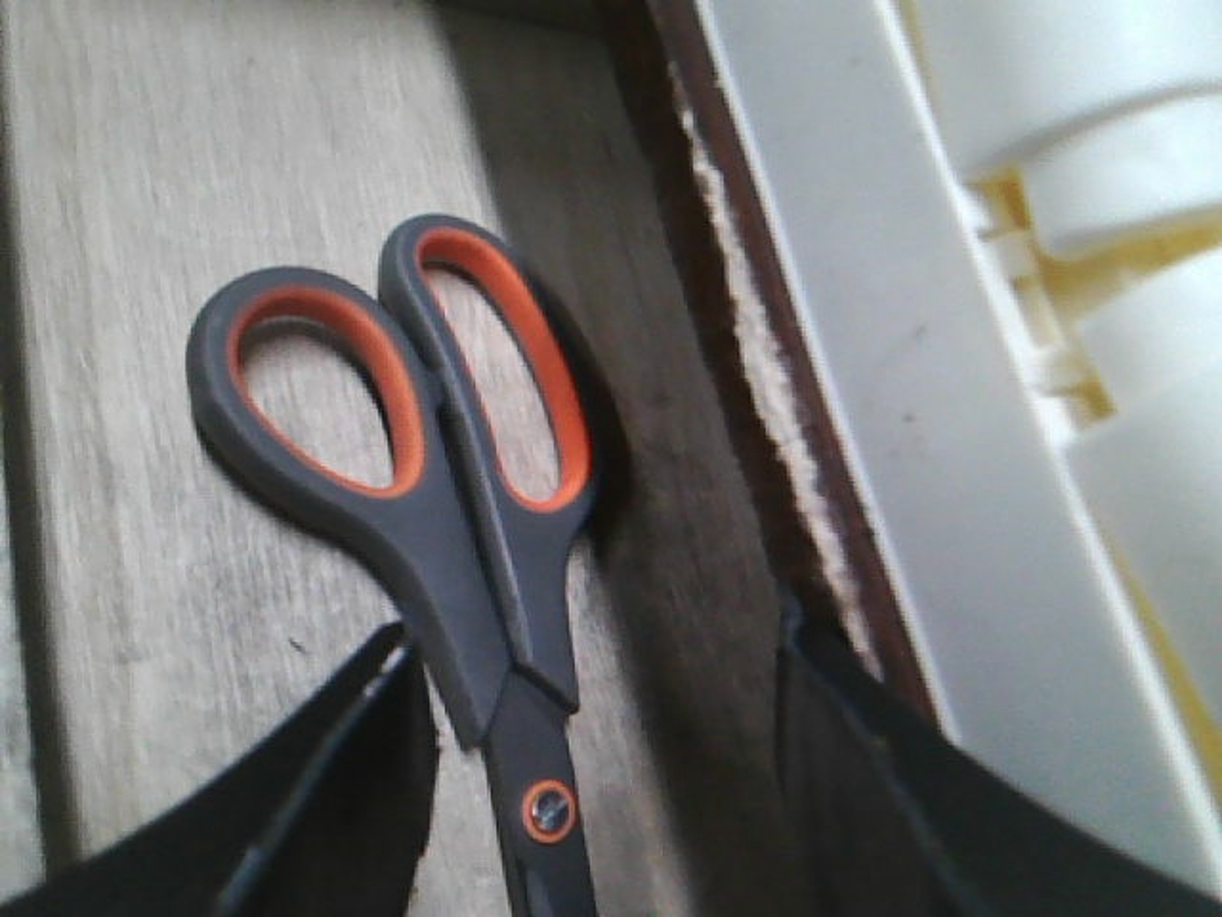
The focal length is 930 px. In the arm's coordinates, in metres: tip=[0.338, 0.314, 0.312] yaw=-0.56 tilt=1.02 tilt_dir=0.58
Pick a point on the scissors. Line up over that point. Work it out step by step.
Scissors: at (468, 553)
Where the gripper would land: (432, 776)
Error right in the image ~ 0.000 m
Error up in the image ~ 0.037 m
Image right, in the arm's axes = (cos(yaw), sin(yaw)) = (cos(-0.56), sin(-0.56)) = (0.847, -0.531)
Image up, in the arm's axes = (-sin(yaw), cos(yaw)) = (0.531, 0.847)
Move = error right * image right + error up * image up = 0.000 * (0.847, -0.531) + 0.037 * (0.531, 0.847) = (0.020, 0.031) m
Goal = tip + move = (0.338, 0.314) + (0.020, 0.031) = (0.358, 0.345) m
Distance to move = sqrt(0.020**2 + 0.031**2) = 0.037 m
Already lined up (within 0.02 m)? 0.037 >= 0.02, so no
